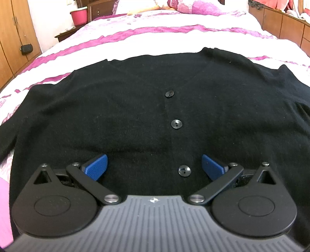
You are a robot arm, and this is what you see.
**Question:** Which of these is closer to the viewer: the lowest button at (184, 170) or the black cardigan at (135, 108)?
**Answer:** The lowest button

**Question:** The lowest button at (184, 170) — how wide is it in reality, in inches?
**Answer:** Approximately 0.5 in

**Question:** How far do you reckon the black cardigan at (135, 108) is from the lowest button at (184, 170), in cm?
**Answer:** Approximately 9.6 cm

